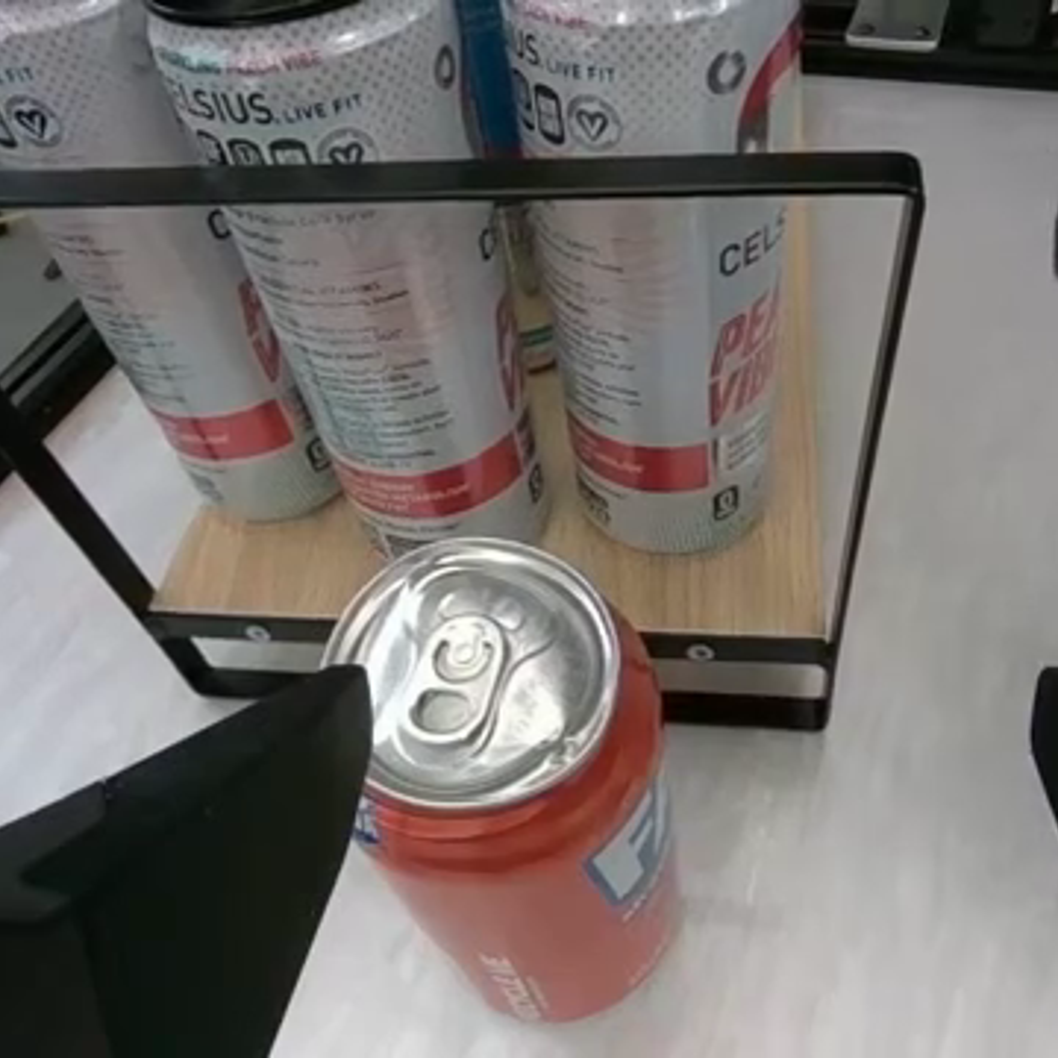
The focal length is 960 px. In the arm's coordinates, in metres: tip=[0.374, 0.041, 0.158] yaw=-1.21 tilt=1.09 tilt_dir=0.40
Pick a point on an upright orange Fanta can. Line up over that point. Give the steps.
Upright orange Fanta can: at (518, 771)
Where the gripper would land: below the picture
Offset right in the picture ≈ -0.026 m
Offset up in the picture ≈ 0.015 m
Picture right, in the arm's axes = (cos(yaw), sin(yaw)) = (cos(-1.21), sin(-1.21)) = (0.353, -0.936)
Picture up, in the arm's axes = (-sin(yaw), cos(yaw)) = (0.936, 0.353)
Move = offset right * picture right + offset up * picture up = -0.026 * (0.353, -0.936) + 0.015 * (0.936, 0.353) = (0.005, 0.030) m
New position = tip + move = (0.374, 0.041) + (0.005, 0.030) = (0.379, 0.071) m
Length of the move = sqrt(0.005^2 + 0.030^2) = 0.030 m
Already lined up (within 0.02 m)? 0.030 >= 0.02, so no
